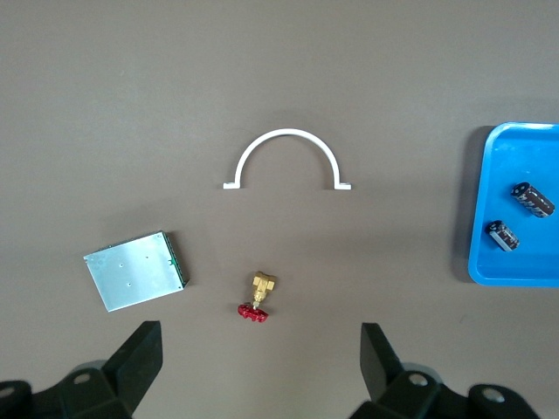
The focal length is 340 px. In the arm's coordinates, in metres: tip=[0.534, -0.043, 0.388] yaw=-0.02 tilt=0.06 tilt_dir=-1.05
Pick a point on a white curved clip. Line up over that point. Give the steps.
White curved clip: at (288, 131)
Where the gripper would land: (268, 217)
Error right in the image ~ 0.034 m
Error up in the image ~ 0.134 m
Image right, in the arm's axes = (cos(yaw), sin(yaw)) = (cos(-0.02), sin(-0.02)) = (1.000, -0.020)
Image up, in the arm's axes = (-sin(yaw), cos(yaw)) = (0.020, 1.000)
Move = error right * image right + error up * image up = 0.034 * (1.000, -0.020) + 0.134 * (0.020, 1.000) = (0.037, 0.133) m
Target = tip + move = (0.534, -0.043) + (0.037, 0.133) = (0.571, 0.090) m
Distance to move = sqrt(0.037**2 + 0.133**2) = 0.138 m
Lined up before the move (within 0.02 m)? 0.138 >= 0.02, so no
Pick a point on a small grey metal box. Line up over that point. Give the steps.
Small grey metal box: at (136, 271)
Where the gripper would land: (268, 217)
Error right in the image ~ -0.208 m
Error up in the image ~ -0.073 m
Image right, in the arm's axes = (cos(yaw), sin(yaw)) = (cos(-0.02), sin(-0.02)) = (1.000, -0.020)
Image up, in the arm's axes = (-sin(yaw), cos(yaw)) = (0.020, 1.000)
Move = error right * image right + error up * image up = -0.208 * (1.000, -0.020) + (-0.073) * (0.020, 1.000) = (-0.209, -0.069) m
Target = tip + move = (0.534, -0.043) + (-0.209, -0.069) = (0.325, -0.112) m
Distance to move = sqrt((-0.209)**2 + (-0.069)**2) = 0.220 m
Lined up before the move (within 0.02 m)? 0.220 >= 0.02, so no
